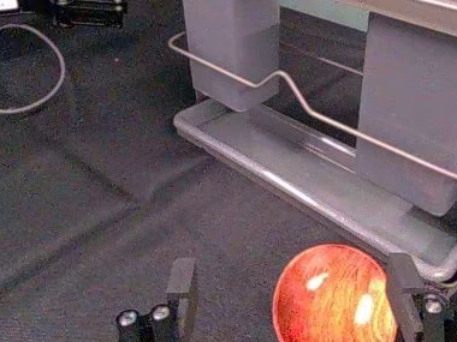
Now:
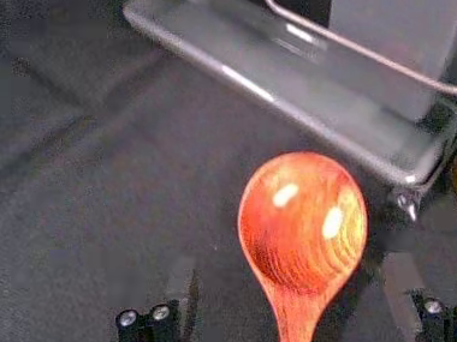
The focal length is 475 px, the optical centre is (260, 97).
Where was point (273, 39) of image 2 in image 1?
[309, 148]
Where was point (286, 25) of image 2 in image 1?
[321, 137]
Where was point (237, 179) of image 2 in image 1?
[272, 271]
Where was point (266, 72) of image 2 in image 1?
[300, 176]
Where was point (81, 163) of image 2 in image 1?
[127, 250]
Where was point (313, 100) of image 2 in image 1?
[343, 202]
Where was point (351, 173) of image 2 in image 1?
[381, 271]
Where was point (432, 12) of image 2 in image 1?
[446, 112]
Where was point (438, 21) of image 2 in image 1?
[452, 119]
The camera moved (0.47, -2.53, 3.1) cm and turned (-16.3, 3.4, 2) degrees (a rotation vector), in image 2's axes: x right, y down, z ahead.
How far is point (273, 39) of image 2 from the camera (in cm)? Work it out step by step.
In image 1: (309, 148)
Lens distortion: small
Without the rotation = (309, 148) rotated by (16.3, -3.4, -2) degrees = (280, 11)
Disparity in y = 11 − 39 = -28 px
Pixels from centre = 11 − 97 = -86 px
Depth = (focal length × move down − pixels from centre × move ahead) ÷ disparity = (475 × (-2.53) − (-86) × 3.1) ÷ (-28) = (-1201.75 − (-266.6)) ÷ (-28) = -935.15 ÷ (-28) = 33.4 cm
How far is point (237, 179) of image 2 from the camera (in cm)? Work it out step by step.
In image 1: (272, 271)
Lens distortion: small
Without the rotation = (272, 271) rotated by (16.3, -3.4, -2) degrees = (247, 129)
Disparity in y = 129 − 179 = -50 px
Pixels from centre = 129 − 97 = 32 px
Depth = (focal length × move down − pixels from centre × move ahead) ÷ disparity = (475 × (-2.53) − 32 × 3.1) ÷ (-50) = (-1201.75 − 99.2) ÷ (-50) = -1300.95 ÷ (-50) = 26.0 cm
